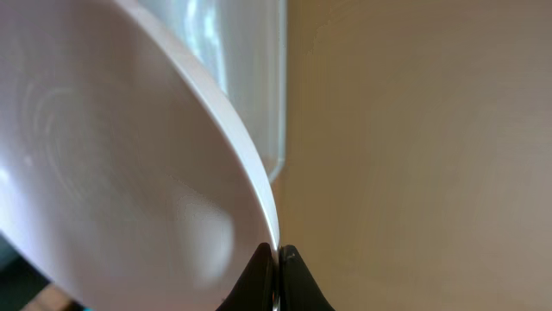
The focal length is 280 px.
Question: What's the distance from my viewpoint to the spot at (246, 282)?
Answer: 2.6 inches

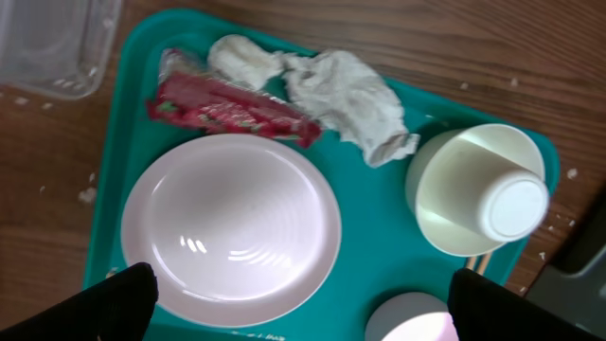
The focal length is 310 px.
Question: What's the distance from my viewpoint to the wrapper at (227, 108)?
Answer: 9.0 inches

